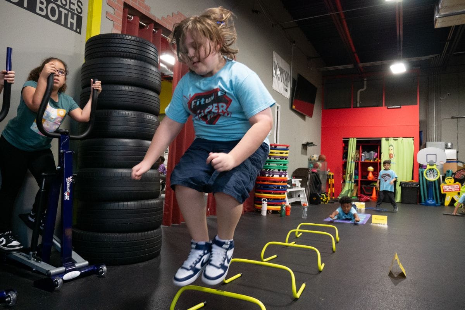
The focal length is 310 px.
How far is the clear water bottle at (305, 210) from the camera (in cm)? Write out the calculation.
Endpoints: (305, 203), (304, 218)
True size ~ 27.5 cm
Size in the image = sqrt((305 - 304)**2 + (218 - 203)**2) = 15 px
Depth = focal length * true size / size in the image = 310 * 27.5 / 15 = 568.3 cm
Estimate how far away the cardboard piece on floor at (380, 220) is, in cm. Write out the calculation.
Endpoints: (371, 219), (387, 220)
True size ~ 25.1 cm
Size in the image = sqrt((387 - 371)**2 + (220 - 219)**2) = 16 px
Depth = focal length * true size / size in the image = 310 * 25.1 / 16 = 486.3 cm
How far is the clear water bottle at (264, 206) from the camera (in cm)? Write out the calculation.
Endpoints: (264, 198), (263, 216)
True size ~ 31.7 cm
Size in the image = sqrt((264 - 263)**2 + (216 - 198)**2) = 18 px
Depth = focal length * true size / size in the image = 310 * 31.7 / 18 = 545.9 cm
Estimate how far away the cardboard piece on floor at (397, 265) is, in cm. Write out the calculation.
Endpoints: (396, 252), (396, 278)
True size ~ 20.0 cm
Size in the image = 278 - 252 = 26 px
Depth = focal length * true size / size in the image = 310 * 20.0 / 26 = 238.5 cm
